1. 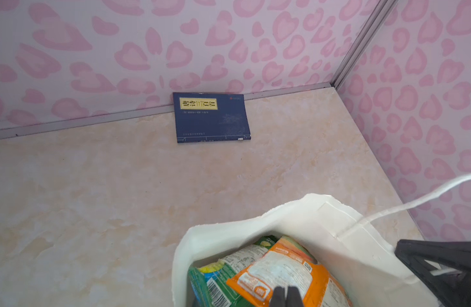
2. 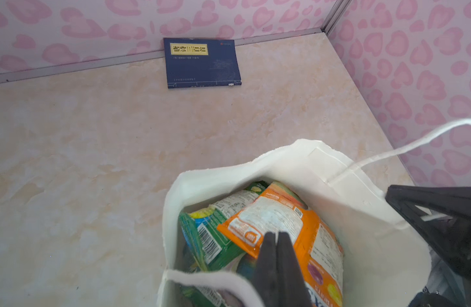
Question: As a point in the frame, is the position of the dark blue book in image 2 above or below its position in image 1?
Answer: Above.

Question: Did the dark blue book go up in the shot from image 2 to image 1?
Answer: No.

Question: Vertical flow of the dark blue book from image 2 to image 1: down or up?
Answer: Down.

